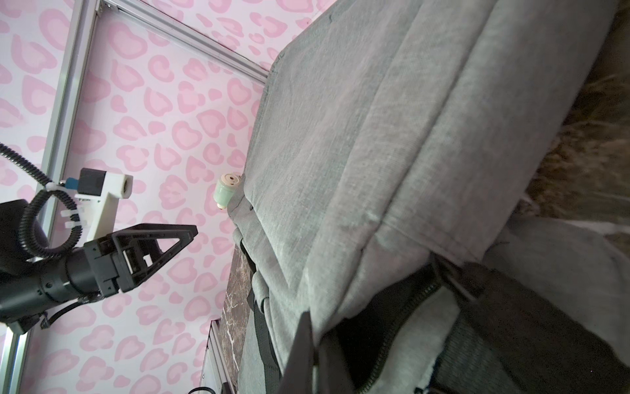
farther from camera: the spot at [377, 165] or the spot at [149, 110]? the spot at [149, 110]
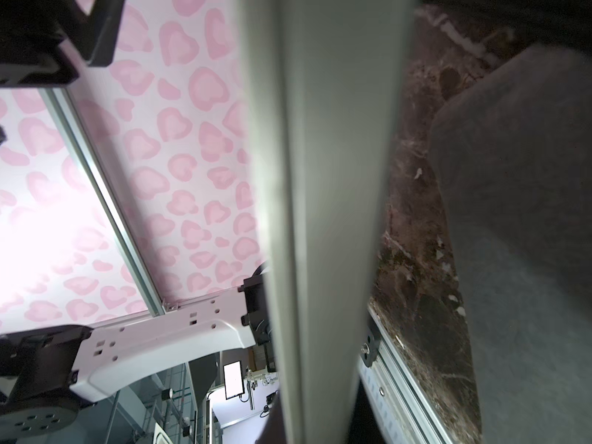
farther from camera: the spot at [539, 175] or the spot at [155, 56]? the spot at [155, 56]
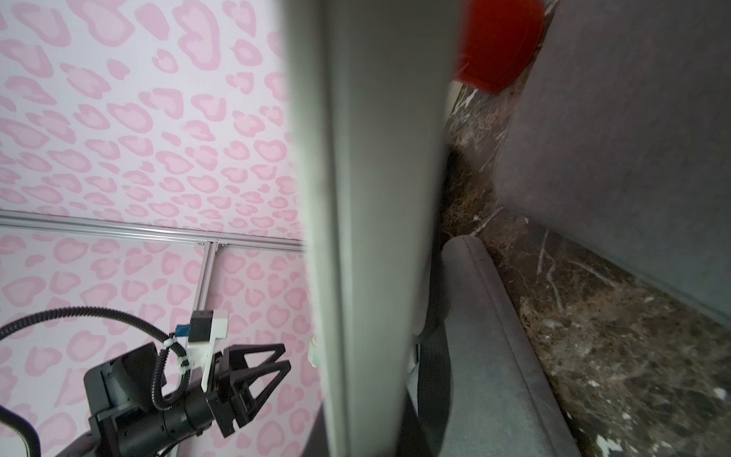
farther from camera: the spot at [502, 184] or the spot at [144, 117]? the spot at [144, 117]
